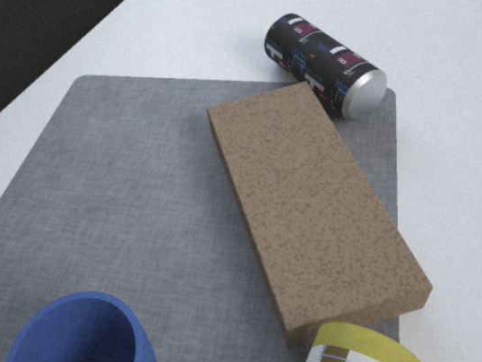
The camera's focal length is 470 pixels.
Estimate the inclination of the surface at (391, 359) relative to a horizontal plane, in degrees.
22°.
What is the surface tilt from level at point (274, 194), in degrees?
0°.
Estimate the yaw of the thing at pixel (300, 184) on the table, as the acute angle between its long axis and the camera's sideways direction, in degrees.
74°.
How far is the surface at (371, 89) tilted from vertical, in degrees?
0°.
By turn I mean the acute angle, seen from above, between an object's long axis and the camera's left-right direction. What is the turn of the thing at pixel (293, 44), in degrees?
57°.
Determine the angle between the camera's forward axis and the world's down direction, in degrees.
40°.
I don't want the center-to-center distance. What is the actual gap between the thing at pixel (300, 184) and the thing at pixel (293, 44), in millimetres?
5mm.
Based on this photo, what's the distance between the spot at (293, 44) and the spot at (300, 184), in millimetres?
169mm.
